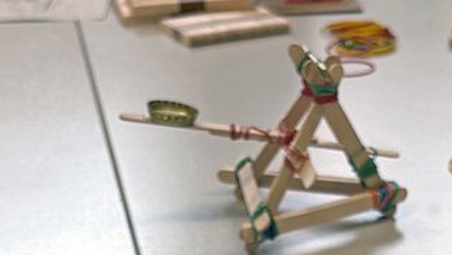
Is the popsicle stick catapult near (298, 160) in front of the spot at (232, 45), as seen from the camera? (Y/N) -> Y
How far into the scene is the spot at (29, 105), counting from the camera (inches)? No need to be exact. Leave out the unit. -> 45
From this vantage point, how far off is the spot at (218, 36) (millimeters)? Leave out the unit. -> 1247
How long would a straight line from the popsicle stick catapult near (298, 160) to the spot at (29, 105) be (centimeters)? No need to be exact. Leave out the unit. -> 25
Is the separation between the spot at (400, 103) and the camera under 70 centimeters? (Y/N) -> N
